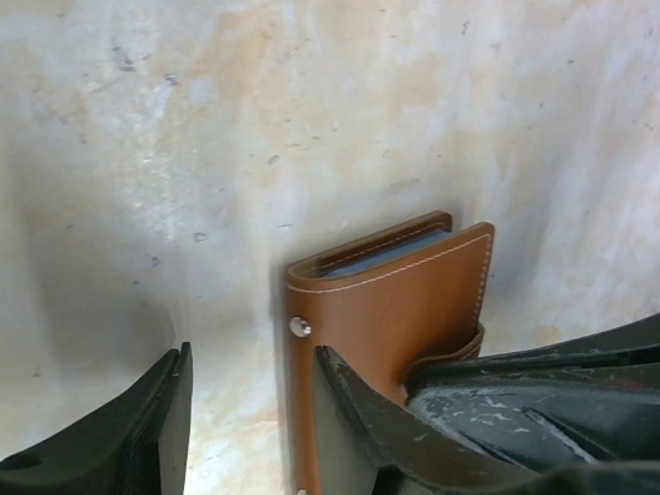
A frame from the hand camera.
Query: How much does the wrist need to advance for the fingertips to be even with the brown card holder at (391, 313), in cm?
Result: 2.3 centimeters
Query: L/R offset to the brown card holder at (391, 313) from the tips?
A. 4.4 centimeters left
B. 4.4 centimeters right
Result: B
